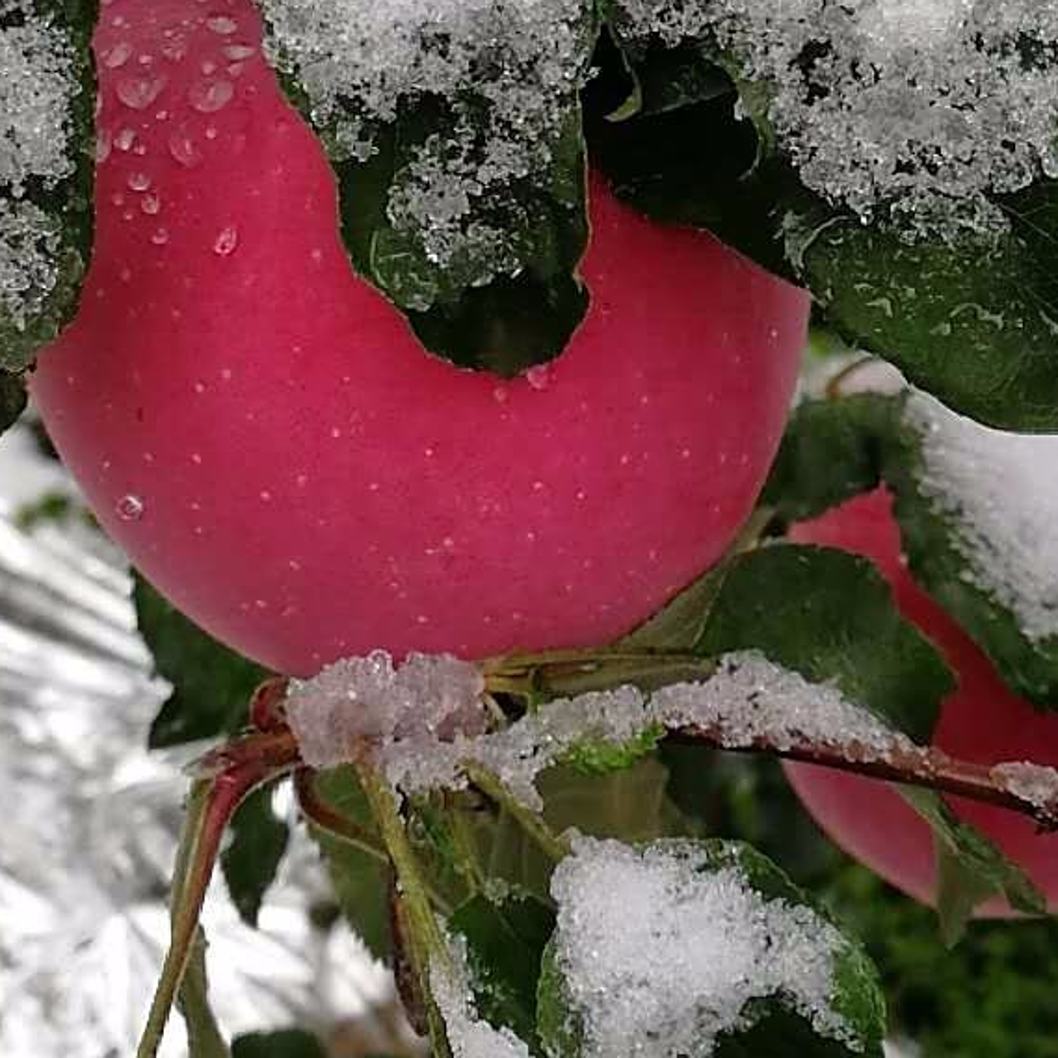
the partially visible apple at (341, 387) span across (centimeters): 7.5
